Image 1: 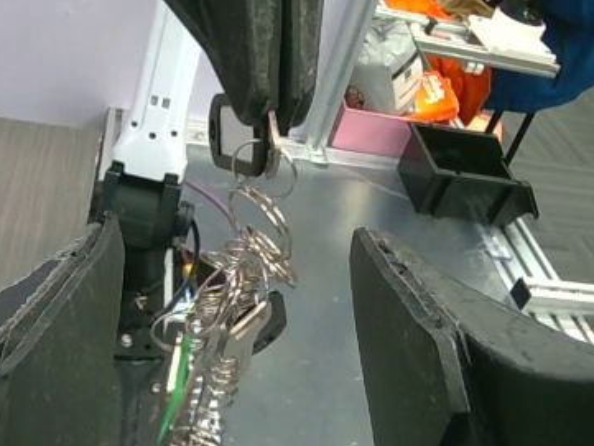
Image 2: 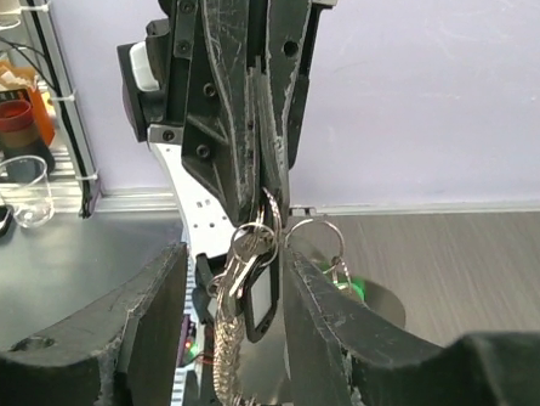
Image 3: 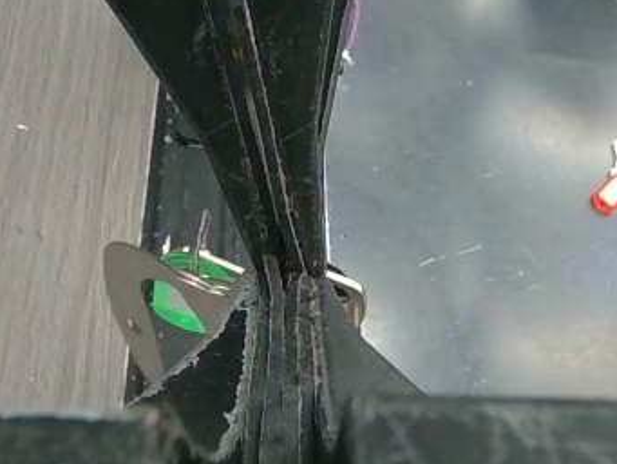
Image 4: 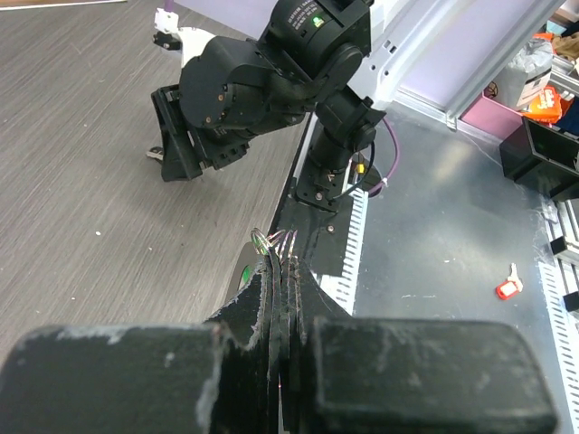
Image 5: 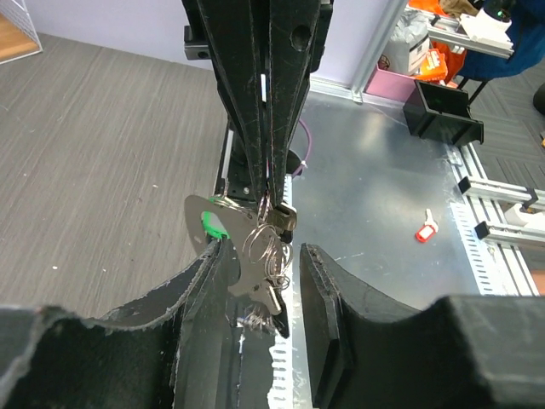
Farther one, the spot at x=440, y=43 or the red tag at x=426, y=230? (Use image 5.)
the spot at x=440, y=43
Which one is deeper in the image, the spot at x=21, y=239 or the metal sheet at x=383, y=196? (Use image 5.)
the metal sheet at x=383, y=196
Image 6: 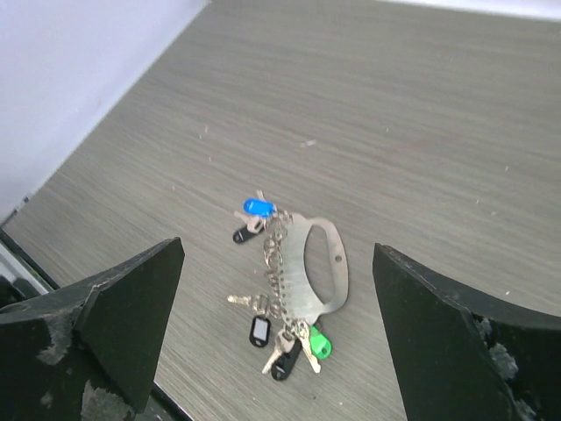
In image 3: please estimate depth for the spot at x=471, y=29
~67.6 centimetres
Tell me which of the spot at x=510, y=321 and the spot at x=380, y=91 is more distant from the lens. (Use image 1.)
the spot at x=380, y=91
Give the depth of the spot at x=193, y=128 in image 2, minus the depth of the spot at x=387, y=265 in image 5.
-33.2 centimetres
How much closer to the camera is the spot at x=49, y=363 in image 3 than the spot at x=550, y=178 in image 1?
235.3 centimetres
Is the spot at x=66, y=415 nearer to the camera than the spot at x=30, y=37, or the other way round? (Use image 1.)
the spot at x=66, y=415
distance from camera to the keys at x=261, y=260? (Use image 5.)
~17.6 centimetres
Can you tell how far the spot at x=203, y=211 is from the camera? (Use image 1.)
~76.0 centimetres
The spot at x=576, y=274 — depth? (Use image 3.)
~56.8 centimetres
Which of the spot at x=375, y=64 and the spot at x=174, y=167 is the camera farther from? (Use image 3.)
the spot at x=375, y=64
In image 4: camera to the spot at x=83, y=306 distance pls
~36.9 centimetres
